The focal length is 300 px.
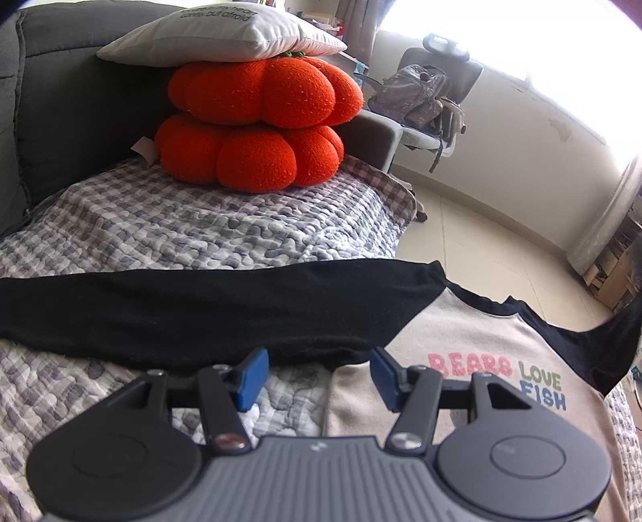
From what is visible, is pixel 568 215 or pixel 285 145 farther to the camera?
pixel 568 215

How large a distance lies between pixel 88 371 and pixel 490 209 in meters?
2.420

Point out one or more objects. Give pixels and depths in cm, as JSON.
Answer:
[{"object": "beige shirt", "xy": [474, 341], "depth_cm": 29.0}, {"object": "nubbly checked quilt", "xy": [193, 217], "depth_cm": 37.6}]

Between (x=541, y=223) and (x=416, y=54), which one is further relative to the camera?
(x=541, y=223)

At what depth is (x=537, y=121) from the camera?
1.486 metres

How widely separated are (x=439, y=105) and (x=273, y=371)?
1.537m

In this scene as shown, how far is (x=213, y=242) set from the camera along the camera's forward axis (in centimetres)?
35.2

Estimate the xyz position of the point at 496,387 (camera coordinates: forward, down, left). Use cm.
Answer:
(8.0, 3.4, -5.8)

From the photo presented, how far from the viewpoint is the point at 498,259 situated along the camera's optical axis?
152.0cm

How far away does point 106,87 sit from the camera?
377mm

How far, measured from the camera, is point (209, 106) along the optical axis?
0.380m

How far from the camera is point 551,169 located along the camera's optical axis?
63.65 inches

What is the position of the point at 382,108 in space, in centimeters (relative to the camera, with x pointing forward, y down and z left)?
(130.6, -87.8, -32.7)

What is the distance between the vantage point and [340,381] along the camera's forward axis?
212 millimetres

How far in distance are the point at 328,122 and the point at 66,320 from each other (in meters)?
0.514

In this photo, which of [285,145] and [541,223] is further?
[541,223]

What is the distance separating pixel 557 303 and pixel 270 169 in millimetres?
1752

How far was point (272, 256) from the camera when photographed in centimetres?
35.3
